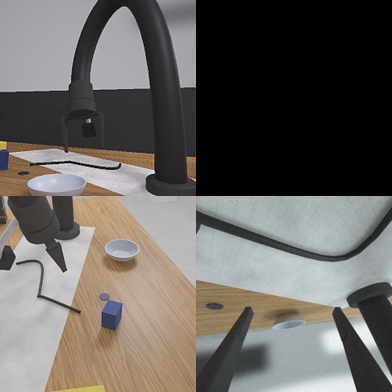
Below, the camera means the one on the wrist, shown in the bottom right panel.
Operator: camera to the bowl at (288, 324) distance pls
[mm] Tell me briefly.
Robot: From the lens, the bowl at (288, 324) is about 317 millimetres away.
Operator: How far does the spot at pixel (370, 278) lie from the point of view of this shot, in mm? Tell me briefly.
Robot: Looking through the camera, the spot at pixel (370, 278) is about 179 millimetres away.
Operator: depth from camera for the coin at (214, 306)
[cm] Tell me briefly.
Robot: The depth of the coin at (214, 306) is 17.0 centimetres.
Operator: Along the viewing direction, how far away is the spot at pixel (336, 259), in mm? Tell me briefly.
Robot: In camera coordinates, the spot at pixel (336, 259) has a depth of 115 millimetres.
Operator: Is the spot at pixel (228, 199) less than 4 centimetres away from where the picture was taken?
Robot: no
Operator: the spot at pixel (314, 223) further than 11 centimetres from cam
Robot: no
